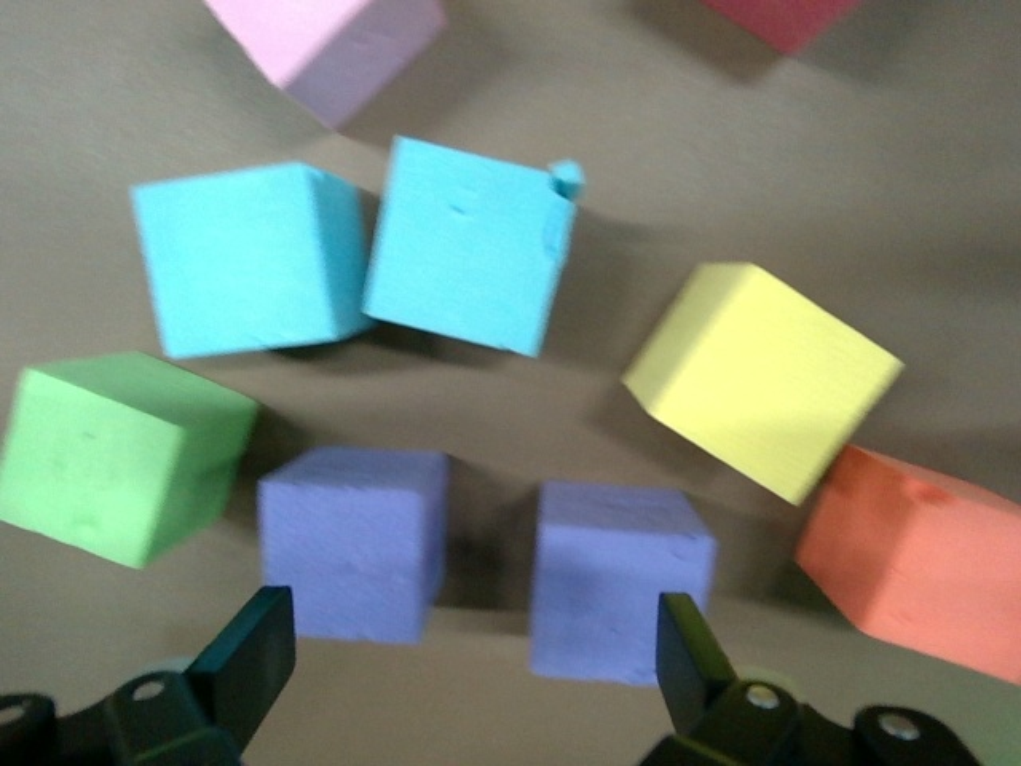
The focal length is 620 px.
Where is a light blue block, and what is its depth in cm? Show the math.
Location: (473, 232)
Edges: (381, 223), (563, 261)
Size in the image = sqrt((563 - 381)^2 + (261 - 223)^2) = 186 px
True size ≈ 6.1 cm
Depth = focal length * true size / size in the image = 620 * 6.1 / 186 = 20.3 cm
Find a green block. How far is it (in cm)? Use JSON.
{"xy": [125, 446], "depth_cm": 22.2}
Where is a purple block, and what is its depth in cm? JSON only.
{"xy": [353, 519], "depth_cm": 22.1}
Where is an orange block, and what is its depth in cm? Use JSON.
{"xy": [913, 549], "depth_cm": 21.6}
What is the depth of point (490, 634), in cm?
29.1
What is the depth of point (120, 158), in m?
0.26
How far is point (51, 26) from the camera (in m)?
0.25
